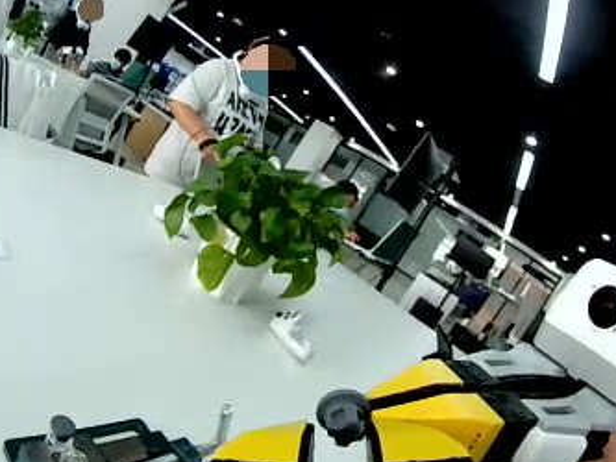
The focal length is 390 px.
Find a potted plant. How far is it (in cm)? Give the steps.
Pixel: (261, 217)
Endpoints: (218, 296), (288, 170)
Apparent span = sqrt((288 - 218)^2 + (296 - 170)^2) = 144 px
Real span ≈ 27.1 cm
Depth = focal length * real span / apparent span = 390 * 27.1 / 144 = 73.4 cm
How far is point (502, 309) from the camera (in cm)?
446.6
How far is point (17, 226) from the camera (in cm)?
45.5
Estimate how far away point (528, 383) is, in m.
0.17
